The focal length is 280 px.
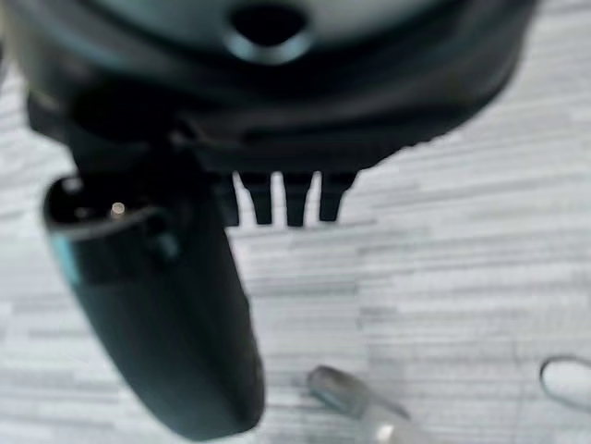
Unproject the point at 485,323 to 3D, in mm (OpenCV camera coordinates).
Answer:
(369, 178, 542)

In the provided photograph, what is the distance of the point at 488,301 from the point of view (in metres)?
0.552

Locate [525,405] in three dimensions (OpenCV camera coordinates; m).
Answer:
(0.410, 0.308, 0.491)

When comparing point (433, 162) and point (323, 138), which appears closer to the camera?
point (323, 138)

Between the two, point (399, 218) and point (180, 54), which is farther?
point (399, 218)

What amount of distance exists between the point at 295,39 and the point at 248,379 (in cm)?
9.6

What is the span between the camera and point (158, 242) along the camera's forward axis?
62mm

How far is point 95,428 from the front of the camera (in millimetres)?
689

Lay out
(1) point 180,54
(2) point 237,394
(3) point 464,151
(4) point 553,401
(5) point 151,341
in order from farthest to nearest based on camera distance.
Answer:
(3) point 464,151 > (4) point 553,401 > (2) point 237,394 > (5) point 151,341 > (1) point 180,54

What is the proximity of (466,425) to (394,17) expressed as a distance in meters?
0.667

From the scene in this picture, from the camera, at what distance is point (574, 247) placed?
1.787 feet

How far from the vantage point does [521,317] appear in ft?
1.744

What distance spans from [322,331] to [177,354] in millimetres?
572

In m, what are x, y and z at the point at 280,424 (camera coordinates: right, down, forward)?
(-0.030, 0.398, 0.579)

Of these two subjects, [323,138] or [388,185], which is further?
[388,185]

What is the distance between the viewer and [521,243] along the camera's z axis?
0.568 meters

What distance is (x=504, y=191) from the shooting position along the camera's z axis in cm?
60.3

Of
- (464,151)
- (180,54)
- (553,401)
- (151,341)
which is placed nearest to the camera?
(180,54)

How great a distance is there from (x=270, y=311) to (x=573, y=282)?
1.995 ft

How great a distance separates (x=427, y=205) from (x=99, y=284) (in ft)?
2.188

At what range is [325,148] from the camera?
6.5 centimetres

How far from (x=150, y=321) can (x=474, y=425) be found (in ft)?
2.130

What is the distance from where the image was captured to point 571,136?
601 mm
